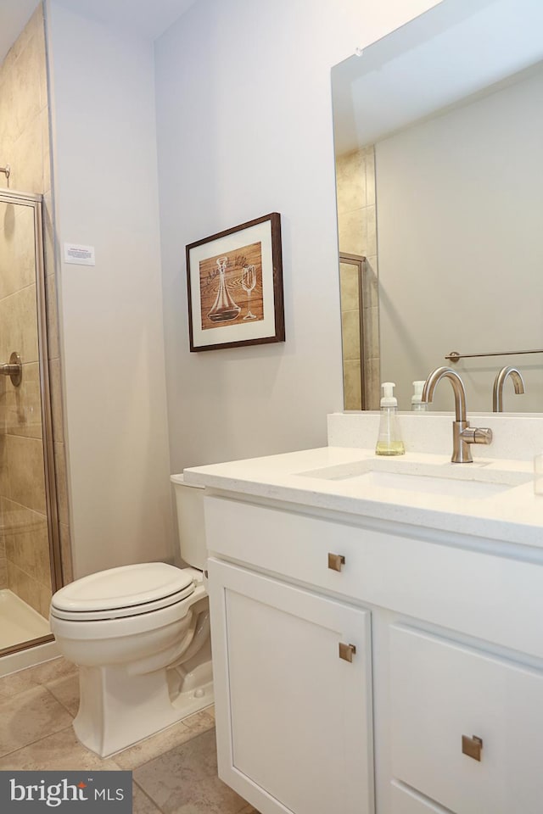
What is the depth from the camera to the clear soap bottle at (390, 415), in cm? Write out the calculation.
Opposite edges: (390, 382), (390, 456)
Physical size across the line of sight ≈ 18.9 cm
Apparent size = 456 - 382 = 74 px
Focal length ≈ 570 px
Depth = focal length × physical size / apparent size = 570 × 18.9 / 74 = 145.6 cm
